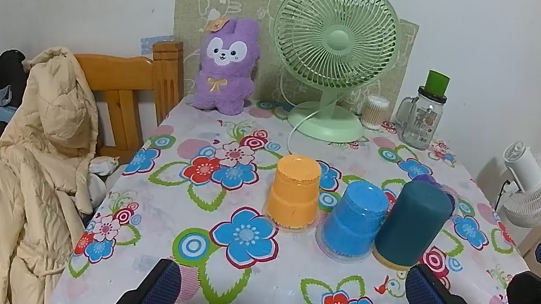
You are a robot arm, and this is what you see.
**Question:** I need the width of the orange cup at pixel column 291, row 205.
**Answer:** The orange cup at pixel column 291, row 205: about 5.8 cm.

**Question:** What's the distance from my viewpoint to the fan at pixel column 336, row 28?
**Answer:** The camera is 38.2 cm from the fan at pixel column 336, row 28.

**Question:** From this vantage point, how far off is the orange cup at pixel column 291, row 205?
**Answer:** It's about 32.6 cm away.

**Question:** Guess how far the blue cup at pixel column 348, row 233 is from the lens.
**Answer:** 30.3 cm.

